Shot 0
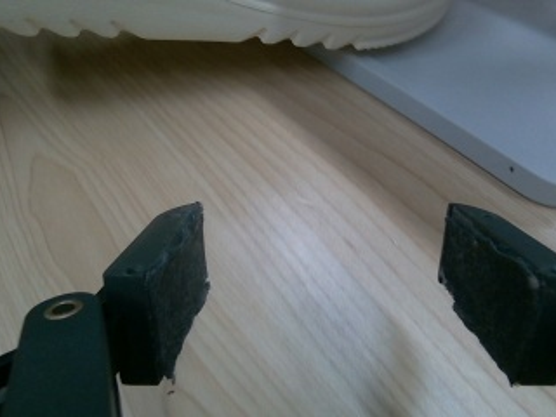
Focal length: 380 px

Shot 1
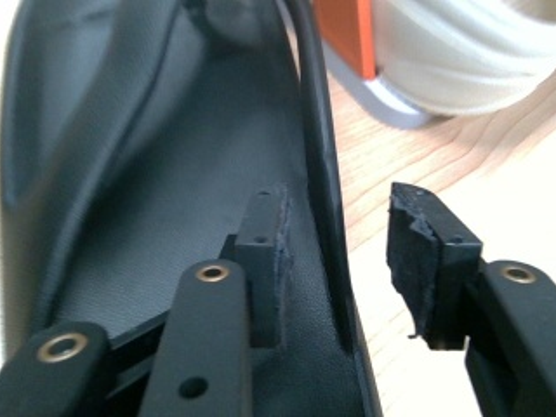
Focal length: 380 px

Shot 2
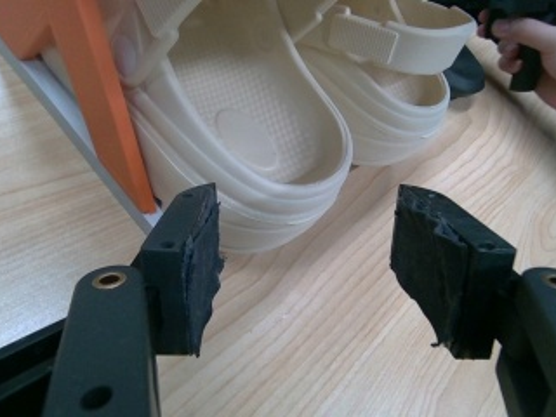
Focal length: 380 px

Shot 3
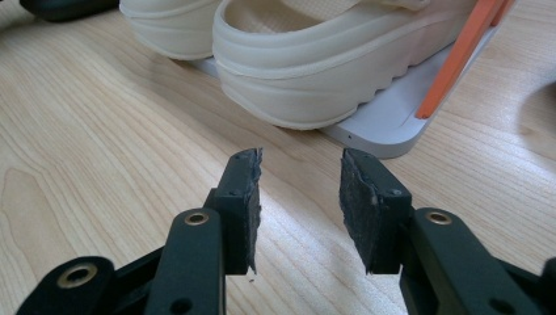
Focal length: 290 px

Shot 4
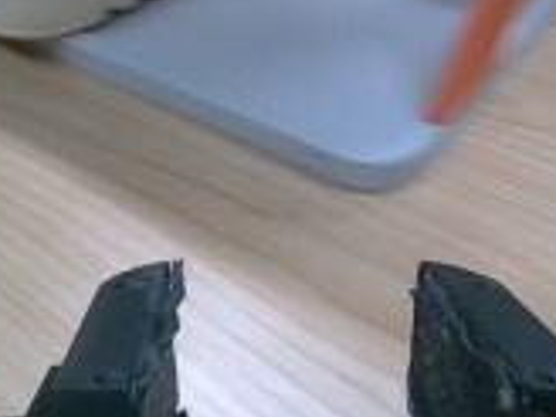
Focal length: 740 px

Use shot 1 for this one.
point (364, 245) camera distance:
15.5 centimetres
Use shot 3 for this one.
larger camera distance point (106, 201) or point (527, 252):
point (106, 201)
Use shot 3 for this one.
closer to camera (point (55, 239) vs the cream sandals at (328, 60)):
the cream sandals at (328, 60)
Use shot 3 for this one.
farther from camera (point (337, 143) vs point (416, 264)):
point (337, 143)
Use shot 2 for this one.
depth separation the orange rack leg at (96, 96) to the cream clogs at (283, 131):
4.0 centimetres
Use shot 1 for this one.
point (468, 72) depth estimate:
15.1 centimetres
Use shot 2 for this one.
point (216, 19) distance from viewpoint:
21.2 centimetres
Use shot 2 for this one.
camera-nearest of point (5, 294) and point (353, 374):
point (5, 294)
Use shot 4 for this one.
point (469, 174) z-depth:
25.6 centimetres
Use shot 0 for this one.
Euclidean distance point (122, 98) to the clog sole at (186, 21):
5.7 centimetres
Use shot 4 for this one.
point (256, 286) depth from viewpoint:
22.8 centimetres
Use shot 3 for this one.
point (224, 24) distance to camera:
13.3 centimetres
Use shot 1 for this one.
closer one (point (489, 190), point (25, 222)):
point (25, 222)
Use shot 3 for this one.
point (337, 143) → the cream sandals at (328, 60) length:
5.7 centimetres
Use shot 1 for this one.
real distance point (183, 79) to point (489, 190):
15.6 centimetres
